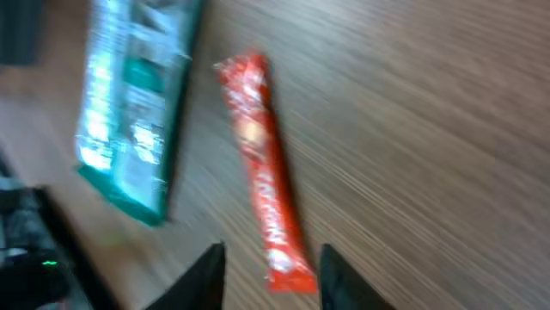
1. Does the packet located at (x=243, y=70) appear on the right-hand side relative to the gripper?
no
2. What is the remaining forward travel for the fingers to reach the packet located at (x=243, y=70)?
117 millimeters
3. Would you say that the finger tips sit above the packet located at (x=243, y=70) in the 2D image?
no
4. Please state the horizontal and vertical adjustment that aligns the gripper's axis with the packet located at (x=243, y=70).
left: 20 millimeters, up: 45 millimeters
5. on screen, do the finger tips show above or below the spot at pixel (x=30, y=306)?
above
